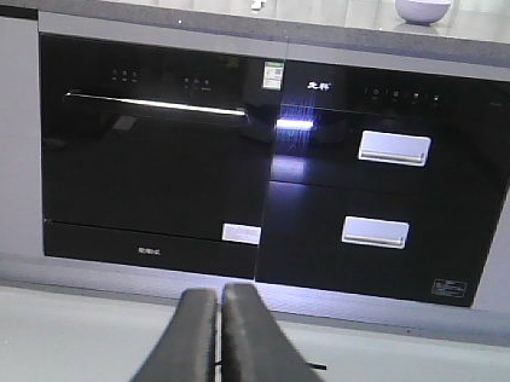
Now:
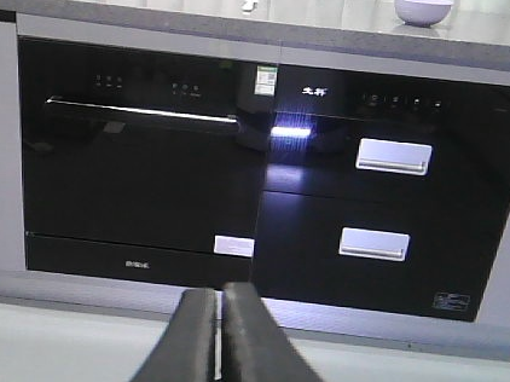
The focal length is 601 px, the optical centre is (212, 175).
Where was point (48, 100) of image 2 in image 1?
[68, 94]
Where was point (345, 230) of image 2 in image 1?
[347, 218]
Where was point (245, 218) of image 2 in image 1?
[252, 207]
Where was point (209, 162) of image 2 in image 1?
[218, 153]
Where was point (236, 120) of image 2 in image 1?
[244, 112]
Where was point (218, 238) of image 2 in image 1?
[226, 226]
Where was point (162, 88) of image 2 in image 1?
[174, 83]
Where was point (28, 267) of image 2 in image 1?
[46, 253]
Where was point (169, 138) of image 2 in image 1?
[181, 130]
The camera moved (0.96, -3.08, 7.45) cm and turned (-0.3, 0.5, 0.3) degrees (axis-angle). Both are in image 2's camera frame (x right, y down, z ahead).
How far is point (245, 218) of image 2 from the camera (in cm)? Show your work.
Same point in image 1: (252, 207)
Lens distortion: small
Corrected for the turn = (252, 207) rotated by (0.3, -0.5, -0.3) degrees = (247, 204)
Shift in y = 204 - 218 = -14 px
Pixels from centre = 204 - 175 = 29 px
Depth = (focal length · move down - pixels from centre · move ahead) / shift = (601 · (-3.08) - 29 · 7.45) / (-14) = (-1851.08 - 216.05) / (-14) = -2067.13 / (-14) = 147.7 cm
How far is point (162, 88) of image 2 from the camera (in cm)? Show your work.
Same point in image 1: (174, 83)
Lens distortion: small
Corrected for the turn = (174, 83) rotated by (0.3, -0.5, -0.3) degrees = (168, 80)
Shift in y = 80 - 88 = -8 px, too small to triangulate
Estimated depth ≈ 136.5 cm
